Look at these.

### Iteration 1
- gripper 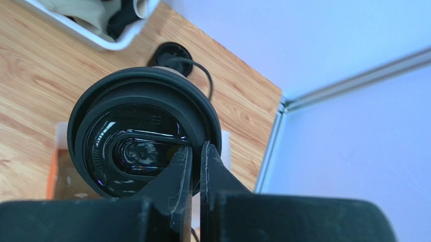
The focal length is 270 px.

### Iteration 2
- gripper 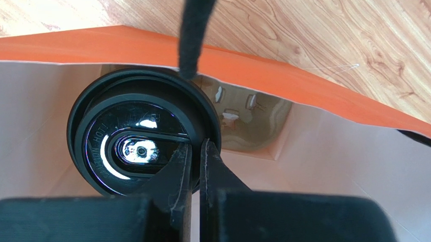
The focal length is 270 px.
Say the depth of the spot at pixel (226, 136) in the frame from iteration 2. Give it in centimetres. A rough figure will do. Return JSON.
{"result_cm": 37}

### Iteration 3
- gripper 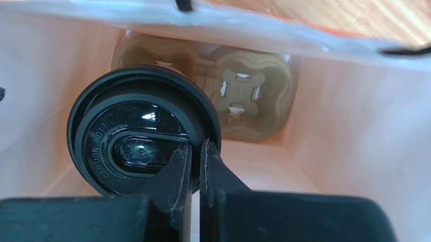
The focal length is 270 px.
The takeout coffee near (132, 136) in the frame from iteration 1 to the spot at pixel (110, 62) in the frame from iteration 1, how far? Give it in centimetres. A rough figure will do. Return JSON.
{"result_cm": 49}
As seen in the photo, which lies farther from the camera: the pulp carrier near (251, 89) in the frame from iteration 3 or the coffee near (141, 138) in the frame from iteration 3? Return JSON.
{"result": "pulp carrier"}
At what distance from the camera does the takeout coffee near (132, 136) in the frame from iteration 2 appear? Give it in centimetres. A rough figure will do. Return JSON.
{"result_cm": 14}
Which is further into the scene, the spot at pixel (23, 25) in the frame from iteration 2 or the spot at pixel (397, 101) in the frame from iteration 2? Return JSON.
{"result": "spot at pixel (397, 101) in the frame from iteration 2"}
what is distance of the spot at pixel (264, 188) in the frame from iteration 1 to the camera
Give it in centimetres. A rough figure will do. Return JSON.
{"result_cm": 73}
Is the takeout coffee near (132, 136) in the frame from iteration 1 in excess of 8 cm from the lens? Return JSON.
{"result": true}
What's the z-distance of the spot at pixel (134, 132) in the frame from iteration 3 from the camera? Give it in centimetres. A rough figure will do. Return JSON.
{"result_cm": 14}
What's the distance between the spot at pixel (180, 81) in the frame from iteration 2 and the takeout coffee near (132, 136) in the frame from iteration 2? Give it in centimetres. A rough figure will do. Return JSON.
{"result_cm": 4}
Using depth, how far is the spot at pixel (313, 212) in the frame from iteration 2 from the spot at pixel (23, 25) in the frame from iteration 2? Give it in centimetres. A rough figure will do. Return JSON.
{"result_cm": 37}
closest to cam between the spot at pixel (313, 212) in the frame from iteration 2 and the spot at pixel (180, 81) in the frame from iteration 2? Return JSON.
{"result": "spot at pixel (313, 212) in the frame from iteration 2"}
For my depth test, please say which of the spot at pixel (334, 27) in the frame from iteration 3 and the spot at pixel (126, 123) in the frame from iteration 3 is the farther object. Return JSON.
{"result": "spot at pixel (334, 27) in the frame from iteration 3"}
